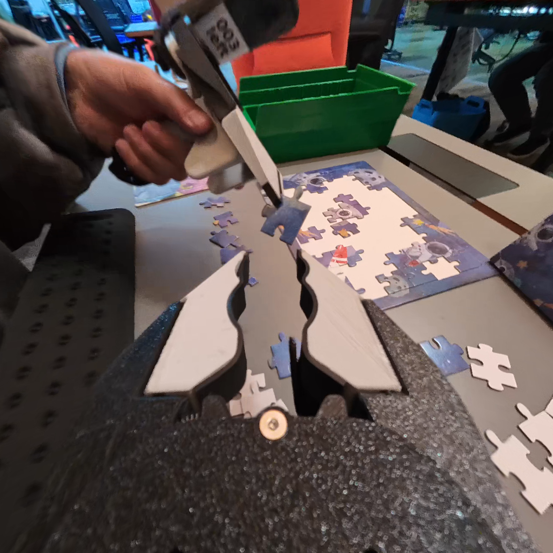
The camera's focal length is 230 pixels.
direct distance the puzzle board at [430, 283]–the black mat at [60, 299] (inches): 15.4
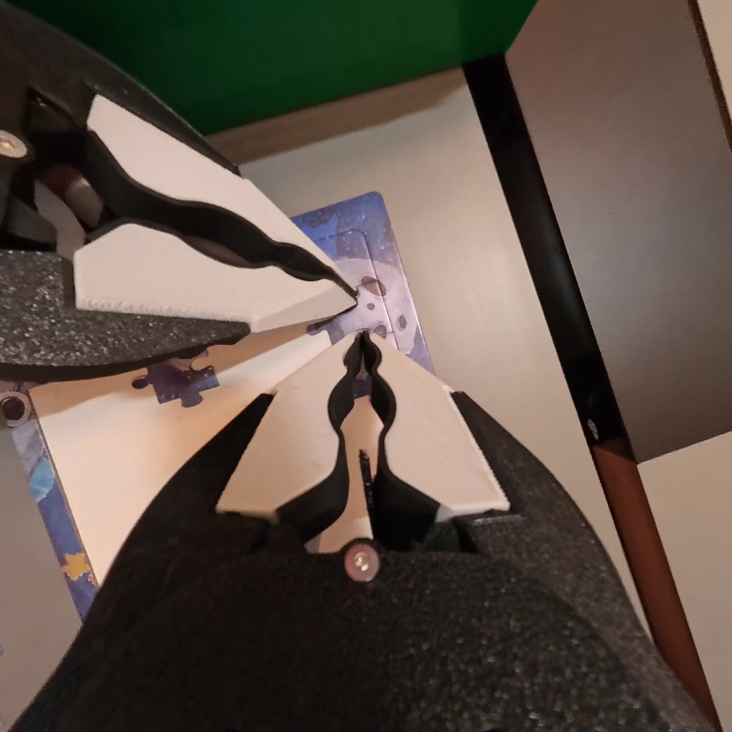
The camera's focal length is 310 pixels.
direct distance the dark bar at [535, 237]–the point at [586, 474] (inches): 5.0
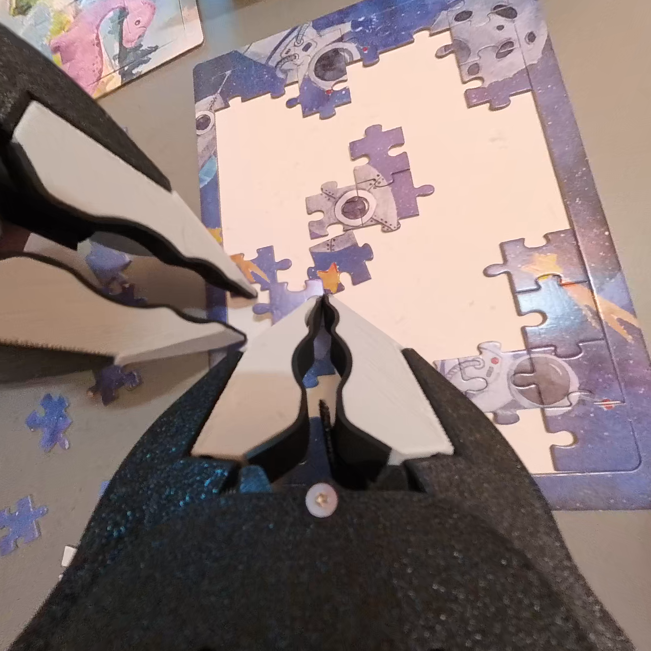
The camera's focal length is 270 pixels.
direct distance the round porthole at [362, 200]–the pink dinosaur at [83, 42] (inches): 11.6
